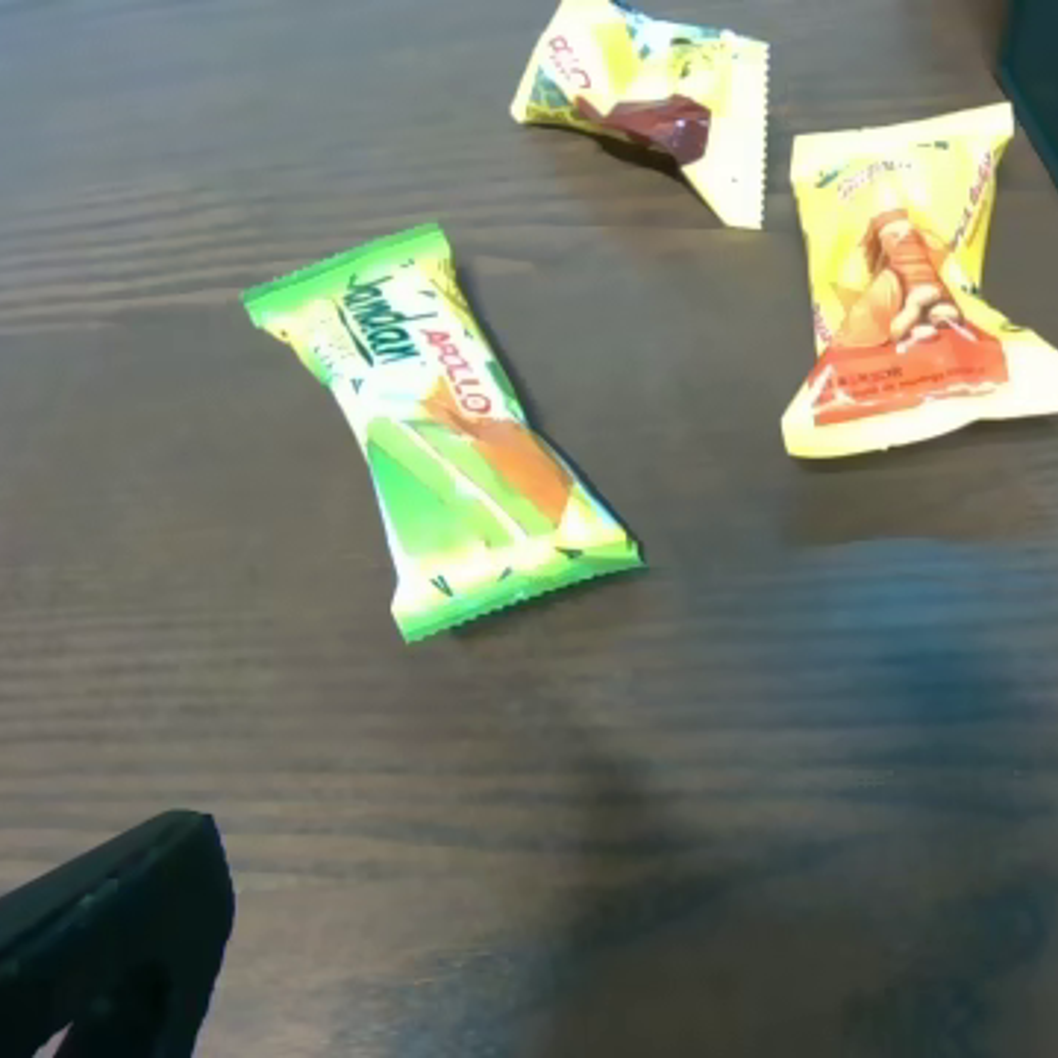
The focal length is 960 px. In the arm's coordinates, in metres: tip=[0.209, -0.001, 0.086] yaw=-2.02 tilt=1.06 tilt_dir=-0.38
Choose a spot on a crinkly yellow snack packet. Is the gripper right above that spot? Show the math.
Crinkly yellow snack packet: pixel (639, 77)
Going straight down, the gripper lands at: (711, 1015)
Offset right in the image ≈ -0.014 m
Offset up in the image ≈ 0.253 m
Image right, in the arm's axes = (cos(yaw), sin(yaw)) = (cos(-2.02), sin(-2.02)) = (-0.434, -0.901)
Image up, in the arm's axes = (-sin(yaw), cos(yaw)) = (0.901, -0.434)
Move = offset right × image right + offset up × image up = -0.014 × (-0.434, -0.901) + 0.253 × (0.901, -0.434) = (0.234, -0.097) m
New position = tip + move = (0.209, -0.001) + (0.234, -0.097) = (0.443, -0.098) m
Length of the move = √(0.234² + (-0.097)²) = 0.253 m
Lined up (within 0.02 m)? 0.253 ≥ 0.02, so no
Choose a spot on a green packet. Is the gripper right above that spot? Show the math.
Green packet: pixel (504, 527)
Going straight down, the gripper lands at: (711, 1015)
Offset right in the image ≈ -0.042 m
Offset up in the image ≈ 0.095 m
Image right, in the arm's axes = (cos(yaw), sin(yaw)) = (cos(-2.02), sin(-2.02)) = (-0.434, -0.901)
Image up, in the arm's axes = (-sin(yaw), cos(yaw)) = (0.901, -0.434)
Move = offset right × image right + offset up × image up = -0.042 × (-0.434, -0.901) + 0.095 × (0.901, -0.434) = (0.104, -0.003) m
New position = tip + move = (0.209, -0.001) + (0.104, -0.003) = (0.313, -0.004) m
Length of the move = √(0.104² + (-0.003)²) = 0.104 m
Lined up (within 0.02 m)? 0.104 ≥ 0.02, so no
